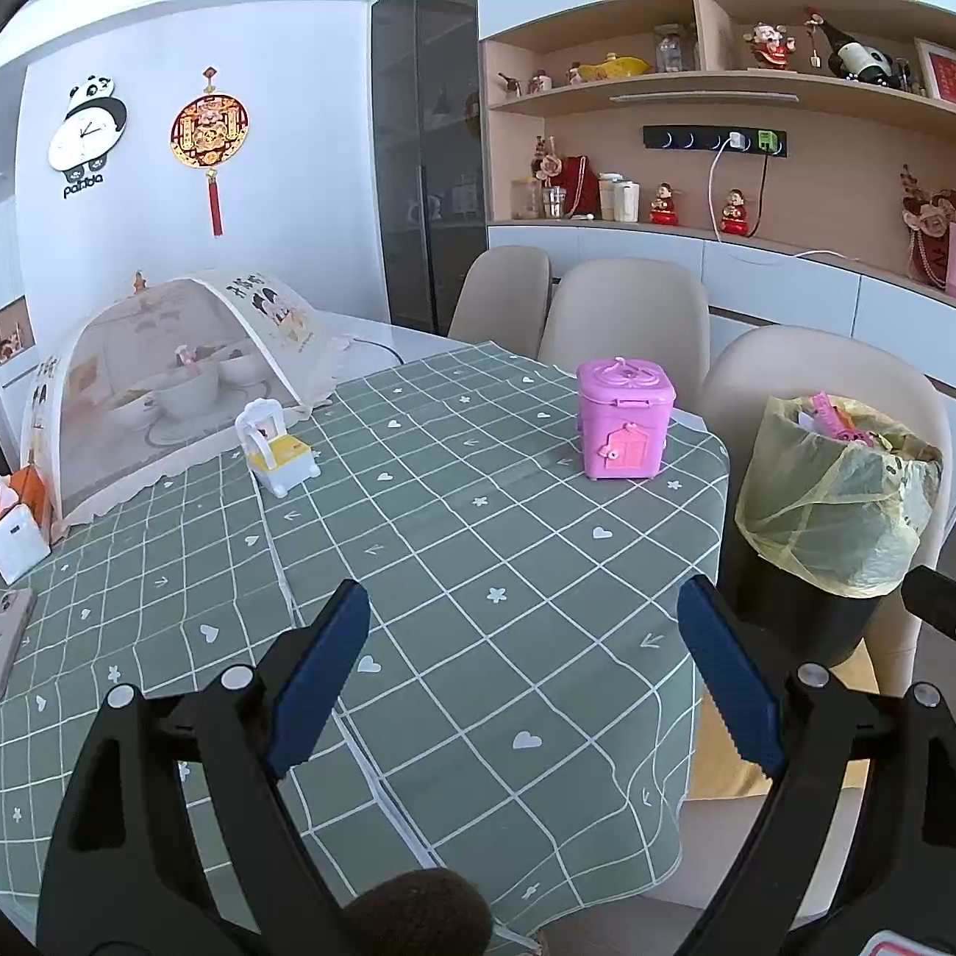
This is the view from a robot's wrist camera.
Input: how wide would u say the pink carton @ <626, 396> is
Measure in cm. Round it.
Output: 8cm
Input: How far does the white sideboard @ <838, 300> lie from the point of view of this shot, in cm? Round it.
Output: 80cm
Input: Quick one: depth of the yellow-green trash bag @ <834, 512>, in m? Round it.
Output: 0.34m
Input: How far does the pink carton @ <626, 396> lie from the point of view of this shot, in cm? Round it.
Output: 36cm
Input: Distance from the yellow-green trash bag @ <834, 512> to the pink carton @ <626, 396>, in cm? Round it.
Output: 23cm
